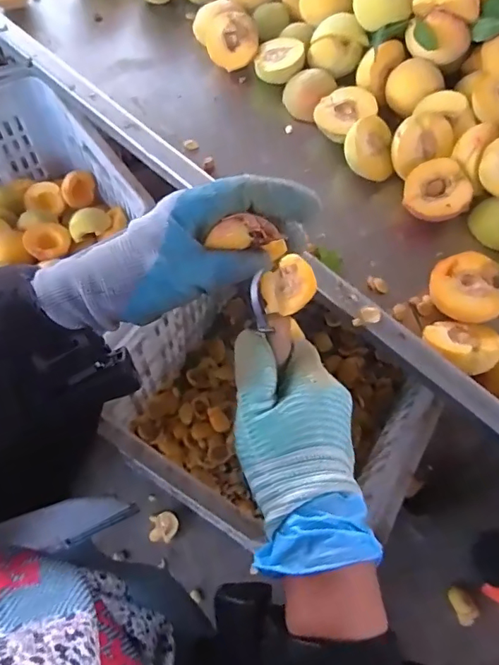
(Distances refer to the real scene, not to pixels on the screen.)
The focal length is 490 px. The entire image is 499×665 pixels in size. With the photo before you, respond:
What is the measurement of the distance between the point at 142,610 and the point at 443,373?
0.965ft

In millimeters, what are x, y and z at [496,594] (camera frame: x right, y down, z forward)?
(338, 358, 691)

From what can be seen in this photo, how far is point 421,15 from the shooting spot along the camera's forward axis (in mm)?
471

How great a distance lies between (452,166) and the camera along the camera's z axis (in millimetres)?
442

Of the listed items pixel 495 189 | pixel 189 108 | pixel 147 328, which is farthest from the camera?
pixel 147 328

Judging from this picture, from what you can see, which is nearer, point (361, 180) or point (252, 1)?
point (361, 180)

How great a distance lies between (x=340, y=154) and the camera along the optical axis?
0.502m

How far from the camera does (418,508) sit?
66.9cm

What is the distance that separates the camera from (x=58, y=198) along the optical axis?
2.509ft

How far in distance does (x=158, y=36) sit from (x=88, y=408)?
47.2 cm

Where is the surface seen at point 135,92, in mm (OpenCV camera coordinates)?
(-128, -267, 535)

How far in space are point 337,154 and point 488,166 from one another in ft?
0.468

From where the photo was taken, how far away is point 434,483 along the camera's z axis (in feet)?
2.127

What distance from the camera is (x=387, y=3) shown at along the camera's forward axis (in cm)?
46.7

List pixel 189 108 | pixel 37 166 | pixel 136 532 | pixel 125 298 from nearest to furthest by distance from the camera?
pixel 125 298, pixel 189 108, pixel 136 532, pixel 37 166

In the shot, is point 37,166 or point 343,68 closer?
point 343,68

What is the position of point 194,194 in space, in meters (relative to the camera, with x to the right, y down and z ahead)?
(-0.035, -0.088, 0.307)

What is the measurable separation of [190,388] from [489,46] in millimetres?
548

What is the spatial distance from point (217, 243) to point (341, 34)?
0.337 meters

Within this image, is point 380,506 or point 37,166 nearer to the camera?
point 380,506

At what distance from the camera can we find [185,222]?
30.2 centimetres

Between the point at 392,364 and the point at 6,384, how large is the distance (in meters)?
0.653

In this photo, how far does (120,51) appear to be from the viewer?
1.854ft
